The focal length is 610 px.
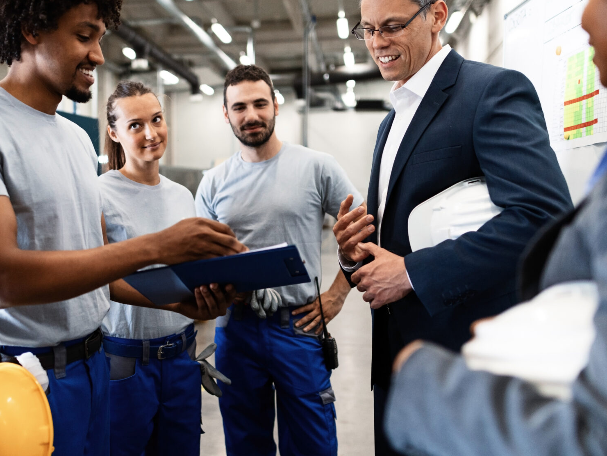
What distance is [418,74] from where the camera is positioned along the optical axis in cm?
175

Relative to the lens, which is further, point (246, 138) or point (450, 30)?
point (450, 30)

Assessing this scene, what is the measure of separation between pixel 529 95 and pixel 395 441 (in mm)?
1147

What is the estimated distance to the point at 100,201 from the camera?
1.66 metres

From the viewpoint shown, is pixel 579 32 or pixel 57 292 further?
pixel 579 32

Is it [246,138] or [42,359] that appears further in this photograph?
[246,138]

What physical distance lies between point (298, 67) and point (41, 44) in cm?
1441

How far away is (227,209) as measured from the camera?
265 cm

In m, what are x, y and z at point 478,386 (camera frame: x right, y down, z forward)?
(0.17, 0.16, 0.62)

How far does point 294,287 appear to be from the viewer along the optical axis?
2.43 meters

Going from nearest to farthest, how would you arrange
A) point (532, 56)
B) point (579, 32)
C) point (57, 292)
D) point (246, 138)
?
point (57, 292) < point (246, 138) < point (579, 32) < point (532, 56)

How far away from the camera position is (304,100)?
14.9 metres

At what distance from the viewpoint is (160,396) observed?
229 cm

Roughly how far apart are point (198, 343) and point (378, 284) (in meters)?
4.71

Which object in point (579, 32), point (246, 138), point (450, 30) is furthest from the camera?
point (450, 30)

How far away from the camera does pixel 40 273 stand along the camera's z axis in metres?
1.27

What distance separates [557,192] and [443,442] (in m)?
1.03

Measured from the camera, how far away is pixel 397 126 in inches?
72.3

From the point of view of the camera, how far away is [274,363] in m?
2.40

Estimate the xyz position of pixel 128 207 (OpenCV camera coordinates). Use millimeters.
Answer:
(-721, -84, 2431)

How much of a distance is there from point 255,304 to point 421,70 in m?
1.08

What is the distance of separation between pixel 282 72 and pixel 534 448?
1584 cm

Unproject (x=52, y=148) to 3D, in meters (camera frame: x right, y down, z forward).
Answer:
(-0.64, -0.20, 1.49)
